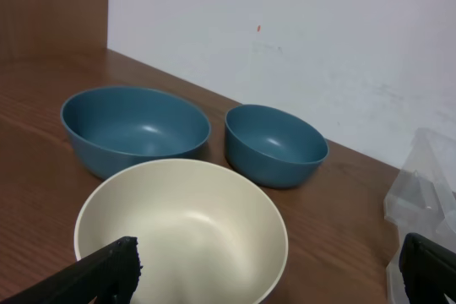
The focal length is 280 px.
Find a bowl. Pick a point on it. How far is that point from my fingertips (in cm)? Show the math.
Where the fingertips would meet: pixel (261, 249), depth ≈ 9.5 cm
Bowl: pixel (133, 126), depth ≈ 41.0 cm
Forward = object depth − fingertip depth = 41.0 − 9.5 = 31.5 cm
Right of the fingertips ≈ -19.5 cm
Down from the fingertips ≈ -7.4 cm
Total distance = √(forward² + right² + down²) = √(31.5² + (-19.5)² + (-7.4)²) = 37.8 cm
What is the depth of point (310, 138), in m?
0.471
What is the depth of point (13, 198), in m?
0.269
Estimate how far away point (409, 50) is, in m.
0.510
